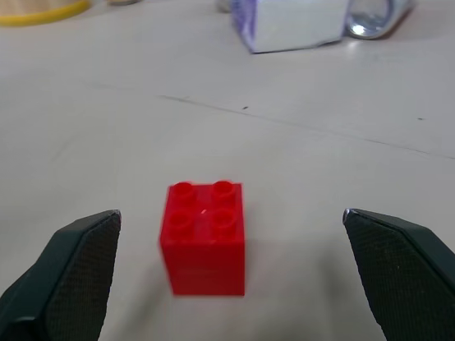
real length of the red cube ... 4.4 centimeters
the red cube_width ... 2.8 centimeters
measured depth of the red cube ... 11.0 centimeters
